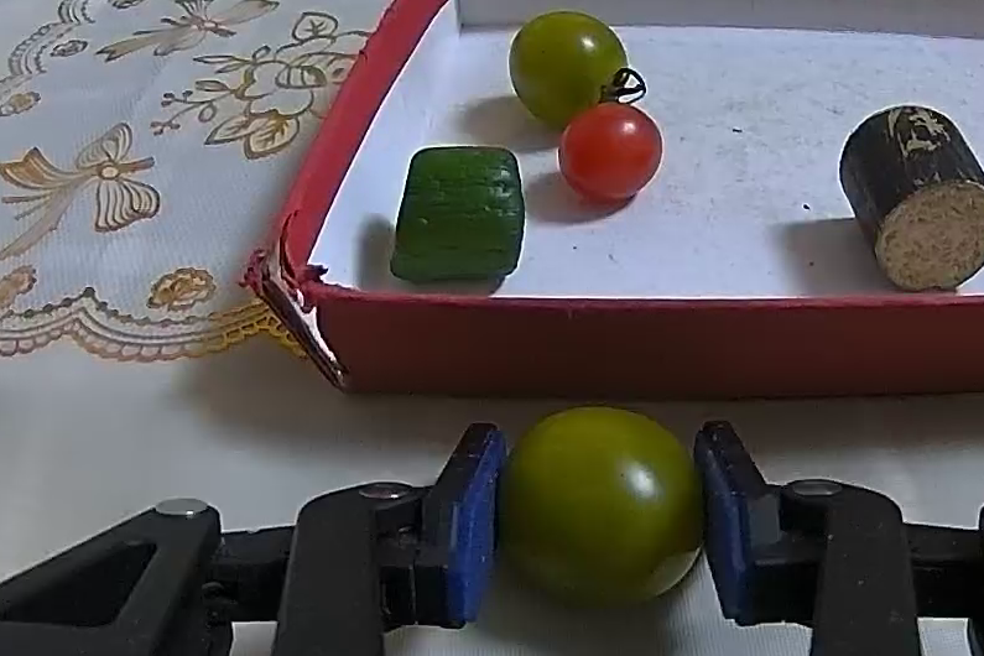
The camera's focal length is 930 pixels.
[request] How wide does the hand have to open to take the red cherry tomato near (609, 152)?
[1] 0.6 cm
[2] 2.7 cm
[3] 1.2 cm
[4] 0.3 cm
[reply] [2]
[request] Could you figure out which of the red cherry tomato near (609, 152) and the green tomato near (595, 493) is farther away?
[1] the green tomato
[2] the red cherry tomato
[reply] [2]
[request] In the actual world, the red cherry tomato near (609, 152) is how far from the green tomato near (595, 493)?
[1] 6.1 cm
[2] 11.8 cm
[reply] [2]
